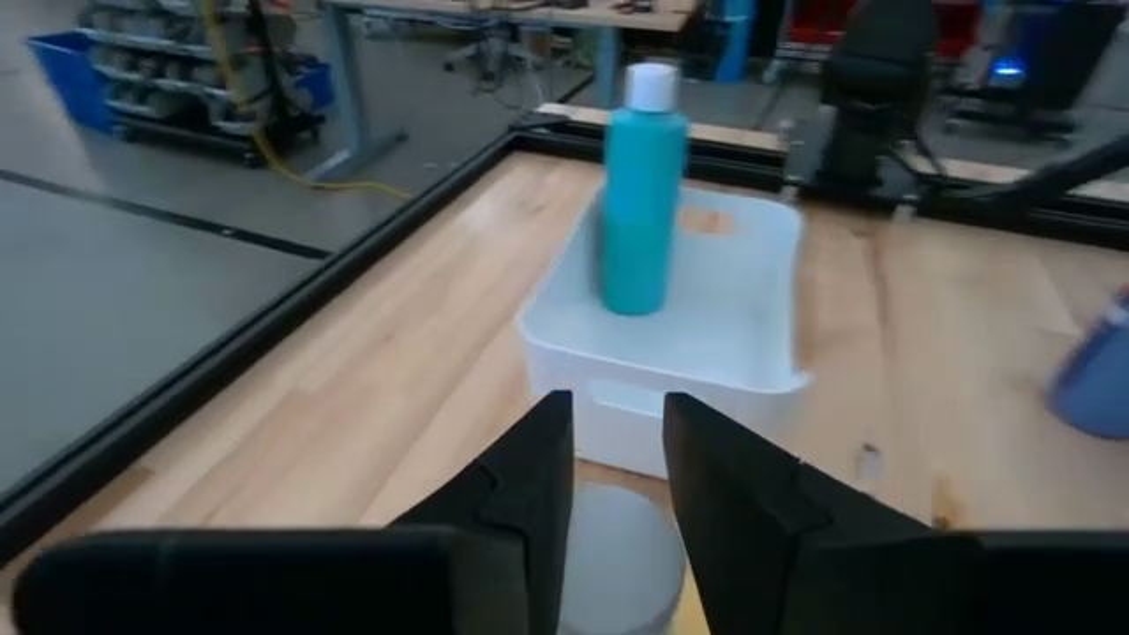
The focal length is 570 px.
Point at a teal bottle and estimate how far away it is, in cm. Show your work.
Position in the image: (639, 191)
Endpoints: (629, 315), (654, 62)
Apparent size = √((654 - 629)² + (315 - 62)²) = 254 px
Physical size ≈ 16.4 cm
Depth = focal length × physical size / apparent size = 570 × 16.4 / 254 = 36.8 cm
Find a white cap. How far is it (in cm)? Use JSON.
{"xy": [609, 563], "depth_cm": 9.1}
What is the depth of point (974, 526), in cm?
28.5
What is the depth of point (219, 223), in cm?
224.3
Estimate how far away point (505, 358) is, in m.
0.377
